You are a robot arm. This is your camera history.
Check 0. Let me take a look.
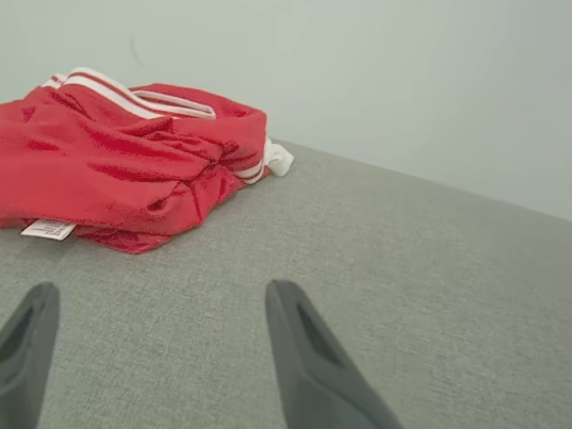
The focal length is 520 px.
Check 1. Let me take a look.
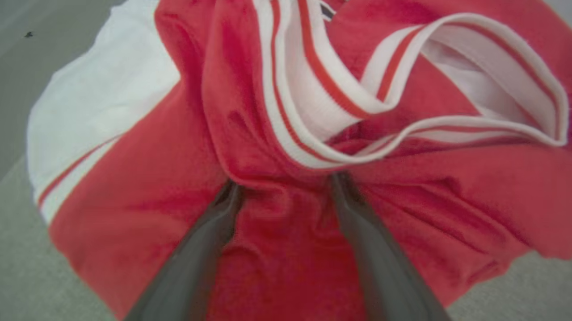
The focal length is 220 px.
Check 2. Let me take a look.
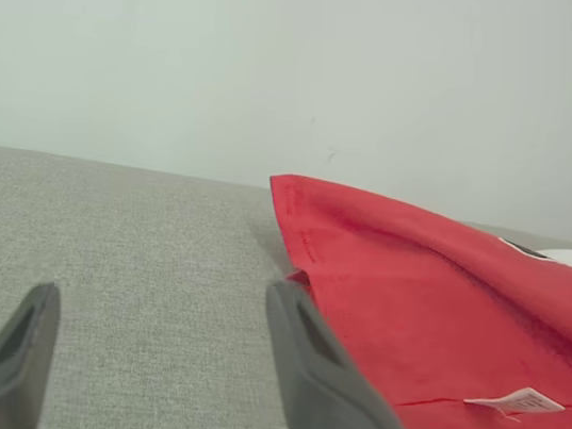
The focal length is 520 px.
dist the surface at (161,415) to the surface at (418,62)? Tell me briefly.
Estimated: 57.6 centimetres.

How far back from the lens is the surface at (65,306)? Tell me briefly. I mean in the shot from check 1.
9.7 centimetres.

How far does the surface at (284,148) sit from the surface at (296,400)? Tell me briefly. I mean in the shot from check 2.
About 60.9 centimetres, straight-line.

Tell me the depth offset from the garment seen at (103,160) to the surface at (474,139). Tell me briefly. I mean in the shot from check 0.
Approximately 43.5 centimetres.

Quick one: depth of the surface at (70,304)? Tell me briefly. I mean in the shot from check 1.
That's 9.8 centimetres.

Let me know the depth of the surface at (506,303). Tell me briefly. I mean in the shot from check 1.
It's about 10.8 centimetres away.

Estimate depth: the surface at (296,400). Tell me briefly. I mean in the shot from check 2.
It's about 8.6 centimetres away.

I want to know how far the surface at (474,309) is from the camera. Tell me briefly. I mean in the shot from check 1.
I'd estimate 10.6 centimetres.

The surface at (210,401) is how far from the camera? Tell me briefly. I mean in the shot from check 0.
Maybe 22.5 centimetres.

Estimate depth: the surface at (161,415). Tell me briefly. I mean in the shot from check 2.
I'd say 21.3 centimetres.

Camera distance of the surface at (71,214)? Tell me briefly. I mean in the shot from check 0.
It's about 26.7 centimetres away.

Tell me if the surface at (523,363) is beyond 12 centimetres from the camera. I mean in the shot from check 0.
yes

